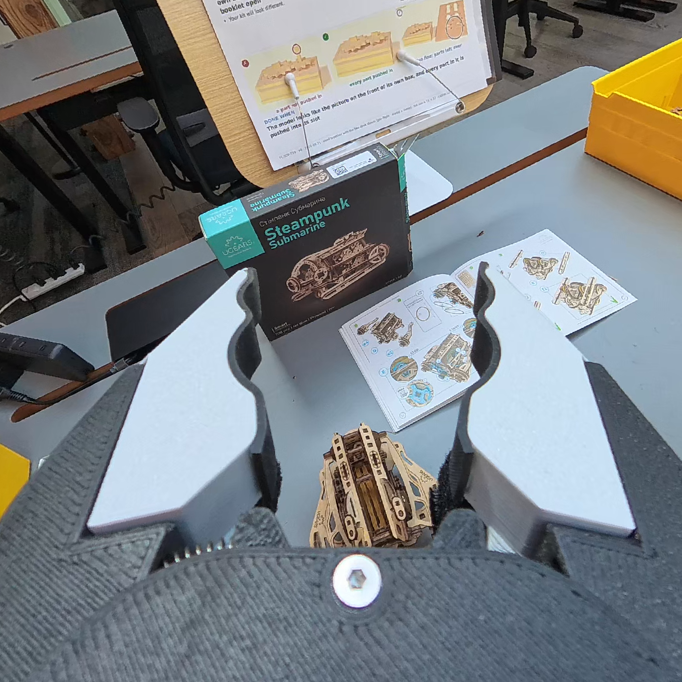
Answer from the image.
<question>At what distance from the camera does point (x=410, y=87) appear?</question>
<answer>Estimated at 42.5 cm.</answer>
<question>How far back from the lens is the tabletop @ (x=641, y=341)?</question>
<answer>It's roughly 38.9 cm from the lens.</answer>
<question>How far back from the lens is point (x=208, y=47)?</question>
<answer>Around 35.9 cm.</answer>
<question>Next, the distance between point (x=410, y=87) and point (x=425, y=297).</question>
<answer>Best guess: 24.1 cm.</answer>
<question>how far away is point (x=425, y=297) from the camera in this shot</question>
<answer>45.5 cm, roughly.</answer>
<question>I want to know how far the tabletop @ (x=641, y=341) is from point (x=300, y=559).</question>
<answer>Estimated: 46.0 cm.</answer>
